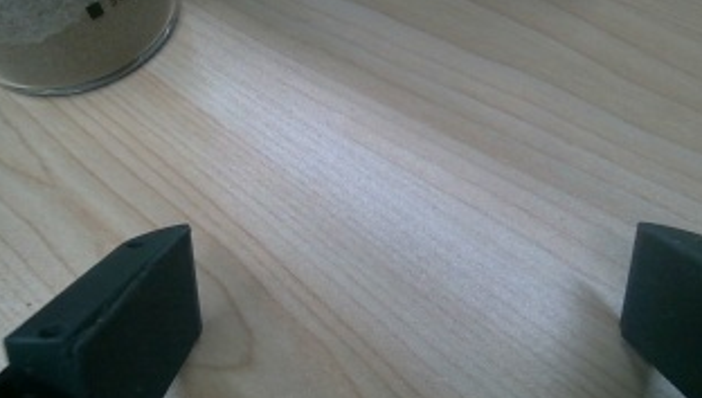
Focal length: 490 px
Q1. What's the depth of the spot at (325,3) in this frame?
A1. 0.138 metres

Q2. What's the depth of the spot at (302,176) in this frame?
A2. 0.109 metres

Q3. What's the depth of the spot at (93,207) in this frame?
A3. 0.106 metres

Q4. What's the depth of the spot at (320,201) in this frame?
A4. 0.106 metres

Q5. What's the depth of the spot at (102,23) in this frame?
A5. 0.112 metres

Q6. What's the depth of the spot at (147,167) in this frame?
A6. 0.111 metres

